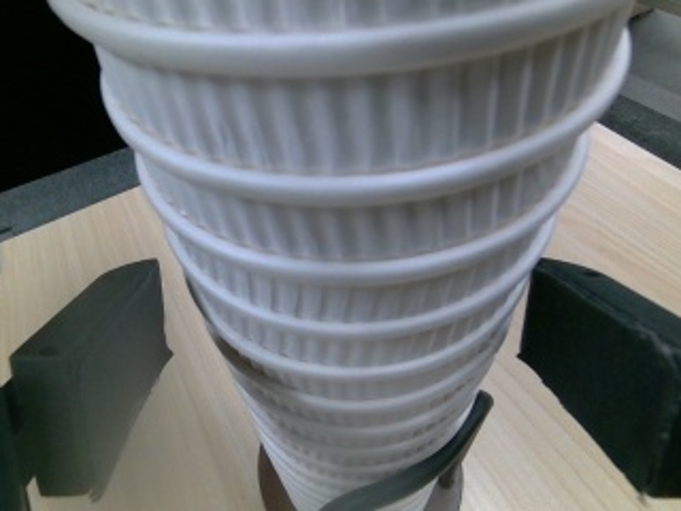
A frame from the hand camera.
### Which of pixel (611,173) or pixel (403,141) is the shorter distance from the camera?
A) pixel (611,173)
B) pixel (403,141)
B

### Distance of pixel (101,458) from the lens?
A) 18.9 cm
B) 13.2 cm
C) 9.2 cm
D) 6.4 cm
D

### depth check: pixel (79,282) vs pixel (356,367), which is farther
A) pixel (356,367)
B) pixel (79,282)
B

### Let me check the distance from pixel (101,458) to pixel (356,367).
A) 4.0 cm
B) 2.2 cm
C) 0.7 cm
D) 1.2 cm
A

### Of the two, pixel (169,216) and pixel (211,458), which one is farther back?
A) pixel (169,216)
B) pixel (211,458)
B

